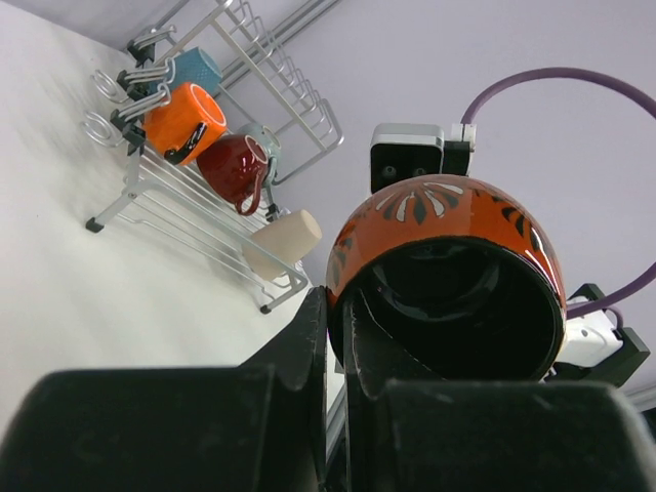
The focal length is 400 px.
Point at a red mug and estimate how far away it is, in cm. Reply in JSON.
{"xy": [233, 164], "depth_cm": 62.7}
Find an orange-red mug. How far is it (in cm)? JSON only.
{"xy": [182, 127], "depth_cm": 53.2}
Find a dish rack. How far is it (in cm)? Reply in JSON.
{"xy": [167, 210], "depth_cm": 55.3}
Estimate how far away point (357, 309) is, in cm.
11.8
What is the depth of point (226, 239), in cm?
66.3
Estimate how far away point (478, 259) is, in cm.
15.8
